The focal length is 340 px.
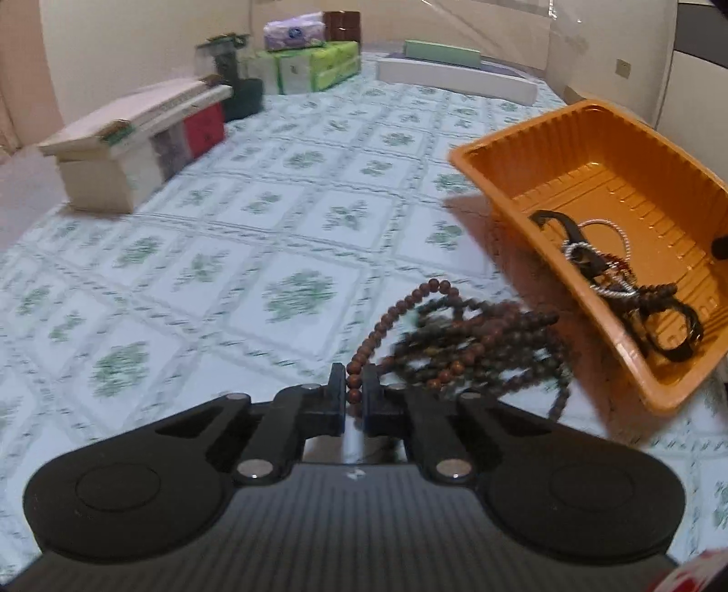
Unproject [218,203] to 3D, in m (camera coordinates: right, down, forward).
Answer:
(-0.136, -0.086, 0.310)

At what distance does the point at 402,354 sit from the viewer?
0.567 ft

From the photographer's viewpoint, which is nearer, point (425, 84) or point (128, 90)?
point (425, 84)

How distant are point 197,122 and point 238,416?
44.2 centimetres

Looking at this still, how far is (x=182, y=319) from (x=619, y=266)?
32.3 cm

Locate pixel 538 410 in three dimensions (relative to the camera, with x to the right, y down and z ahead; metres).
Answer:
(0.100, 0.066, 0.159)

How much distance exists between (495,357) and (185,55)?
1.661 meters

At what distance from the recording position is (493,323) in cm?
17.5

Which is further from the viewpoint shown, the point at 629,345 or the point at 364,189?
the point at 364,189

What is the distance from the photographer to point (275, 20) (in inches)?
53.67

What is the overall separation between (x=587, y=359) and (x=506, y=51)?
5.266ft

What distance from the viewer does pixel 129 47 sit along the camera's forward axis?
817 millimetres

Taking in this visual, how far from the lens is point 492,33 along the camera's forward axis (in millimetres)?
1129

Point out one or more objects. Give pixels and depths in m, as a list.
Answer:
- orange tray [500,200]: 0.224 m

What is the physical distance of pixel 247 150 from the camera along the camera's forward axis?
0.400 metres

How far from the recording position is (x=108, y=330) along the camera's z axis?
199 mm

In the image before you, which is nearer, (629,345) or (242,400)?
(242,400)

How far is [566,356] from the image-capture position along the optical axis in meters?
0.181
